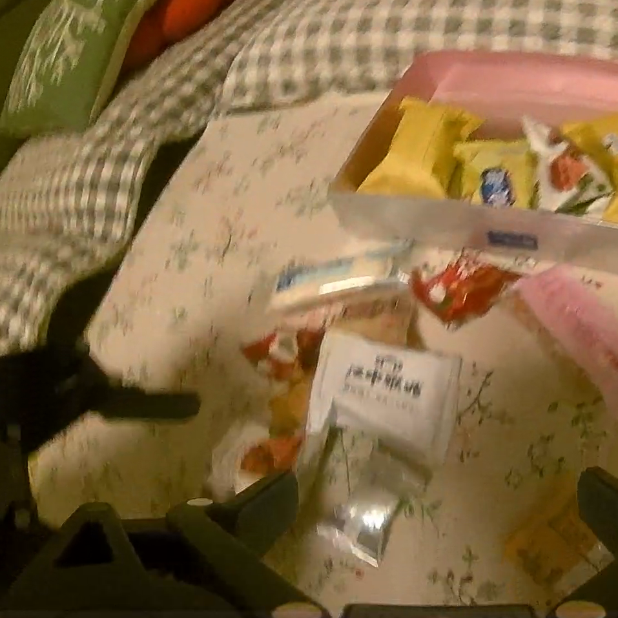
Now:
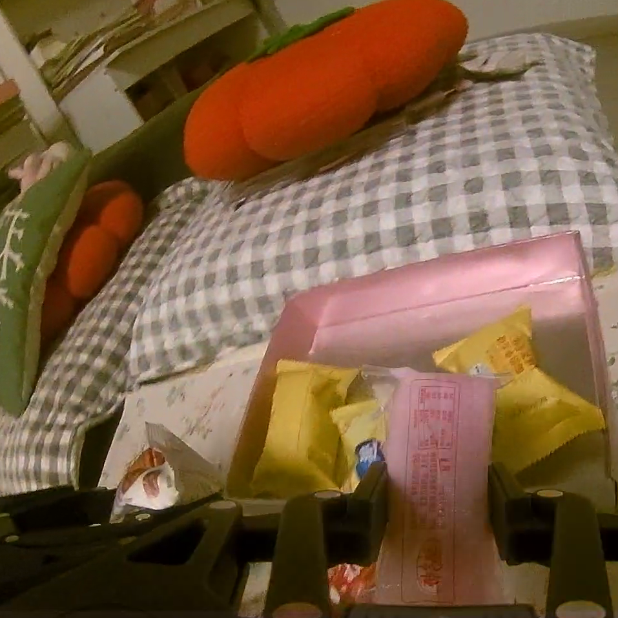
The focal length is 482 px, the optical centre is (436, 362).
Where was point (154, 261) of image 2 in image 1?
[261, 13]
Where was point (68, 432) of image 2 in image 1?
[141, 143]
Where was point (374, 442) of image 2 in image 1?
[502, 171]
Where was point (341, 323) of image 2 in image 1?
[462, 90]
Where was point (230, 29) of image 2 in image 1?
out of view
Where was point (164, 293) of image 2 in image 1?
[280, 33]
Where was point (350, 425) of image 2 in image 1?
[476, 156]
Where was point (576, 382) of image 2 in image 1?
out of view
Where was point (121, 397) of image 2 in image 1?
[203, 121]
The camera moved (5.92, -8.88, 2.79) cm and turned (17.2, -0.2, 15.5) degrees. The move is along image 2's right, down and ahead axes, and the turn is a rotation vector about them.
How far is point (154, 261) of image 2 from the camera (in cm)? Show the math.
Match in image 1: (261, 13)
Lens distortion: too large to triangulate
Depth by eye ≈ 57.6 cm
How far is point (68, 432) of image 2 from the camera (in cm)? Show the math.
Match in image 1: (141, 143)
Lens distortion: too large to triangulate
Depth by eye ≈ 39.3 cm
